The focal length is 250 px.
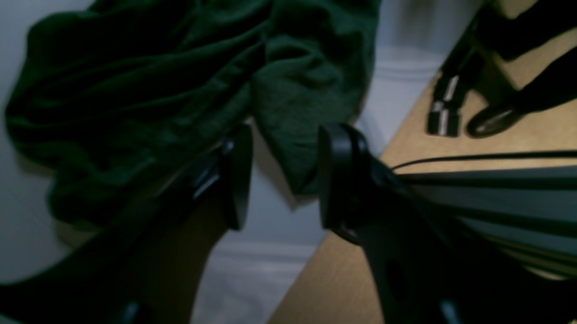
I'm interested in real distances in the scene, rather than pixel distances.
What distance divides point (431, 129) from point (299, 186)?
0.97 m

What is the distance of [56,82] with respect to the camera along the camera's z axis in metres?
0.21

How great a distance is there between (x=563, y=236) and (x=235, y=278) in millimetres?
225

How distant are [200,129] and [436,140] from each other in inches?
40.28

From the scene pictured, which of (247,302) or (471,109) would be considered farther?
(471,109)

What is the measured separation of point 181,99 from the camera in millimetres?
220

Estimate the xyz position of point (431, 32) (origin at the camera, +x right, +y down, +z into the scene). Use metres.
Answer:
(0.135, -0.130, 0.239)

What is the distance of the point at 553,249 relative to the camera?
13.2 cm

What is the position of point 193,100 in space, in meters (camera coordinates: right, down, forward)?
(-0.090, -0.058, 0.220)

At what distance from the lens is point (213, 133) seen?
0.719ft

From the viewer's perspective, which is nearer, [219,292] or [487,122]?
[219,292]

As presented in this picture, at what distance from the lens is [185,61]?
218 mm

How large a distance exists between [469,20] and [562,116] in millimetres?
1243

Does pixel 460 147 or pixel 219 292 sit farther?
pixel 460 147

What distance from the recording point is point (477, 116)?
98.4cm

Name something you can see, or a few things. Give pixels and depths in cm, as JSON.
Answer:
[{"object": "t-shirt", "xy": [292, 112], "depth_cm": 22.5}]

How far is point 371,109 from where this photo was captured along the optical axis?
0.760ft

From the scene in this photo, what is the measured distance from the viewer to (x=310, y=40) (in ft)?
0.76
